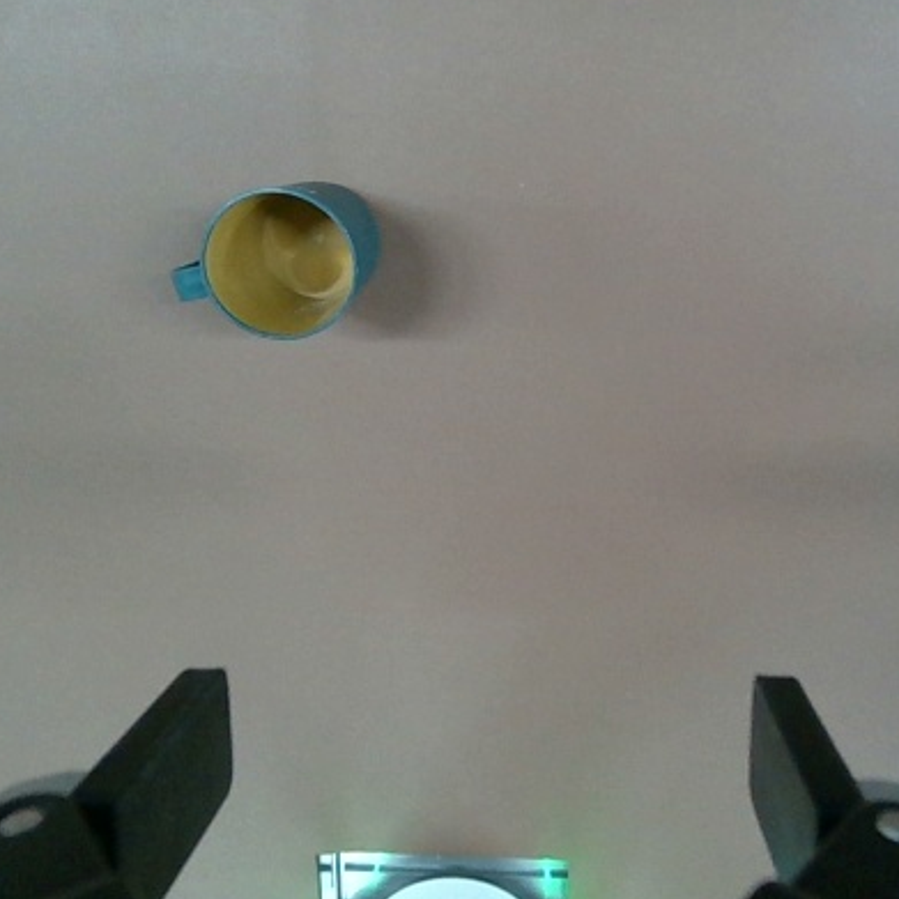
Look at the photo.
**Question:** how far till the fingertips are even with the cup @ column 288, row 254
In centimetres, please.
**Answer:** ~41.1 centimetres

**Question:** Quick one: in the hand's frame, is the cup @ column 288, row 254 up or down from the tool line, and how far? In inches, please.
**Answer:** Up 3.4 inches

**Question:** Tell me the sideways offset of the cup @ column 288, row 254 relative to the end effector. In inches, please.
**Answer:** Left 6.1 inches

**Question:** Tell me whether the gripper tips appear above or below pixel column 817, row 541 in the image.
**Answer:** Below

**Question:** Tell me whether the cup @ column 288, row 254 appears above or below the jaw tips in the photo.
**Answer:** Above

